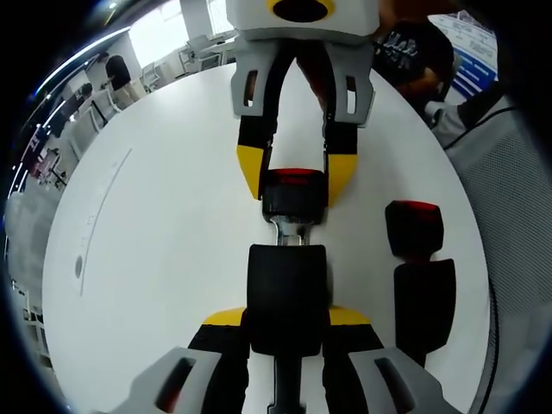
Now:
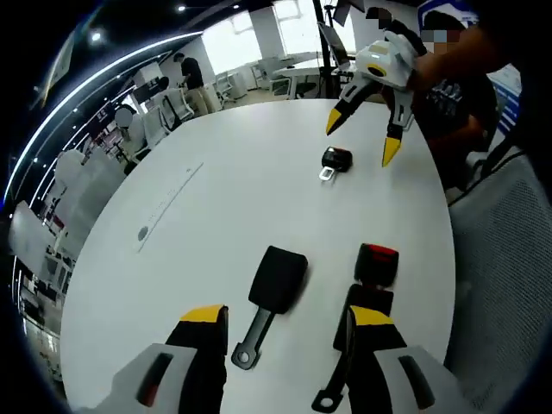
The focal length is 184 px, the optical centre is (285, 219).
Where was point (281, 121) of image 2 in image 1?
[220, 82]
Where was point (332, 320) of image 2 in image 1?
[383, 324]
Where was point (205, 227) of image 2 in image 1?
[142, 235]
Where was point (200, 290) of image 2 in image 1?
[166, 338]
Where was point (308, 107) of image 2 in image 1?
hidden
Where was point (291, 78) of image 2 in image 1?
[221, 54]
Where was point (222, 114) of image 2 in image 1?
[147, 98]
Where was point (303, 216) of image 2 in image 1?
hidden
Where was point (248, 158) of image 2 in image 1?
[185, 126]
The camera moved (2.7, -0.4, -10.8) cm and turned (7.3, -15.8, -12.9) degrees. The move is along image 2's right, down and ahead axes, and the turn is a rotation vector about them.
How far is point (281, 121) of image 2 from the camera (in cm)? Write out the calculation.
Same point in image 1: (220, 82)
Lens distortion: too large to triangulate
Depth by eye ≈ 50.6 cm
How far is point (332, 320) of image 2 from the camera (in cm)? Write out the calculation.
Same point in image 1: (383, 324)
Lens distortion: too large to triangulate
Depth by eye ≈ 18.7 cm
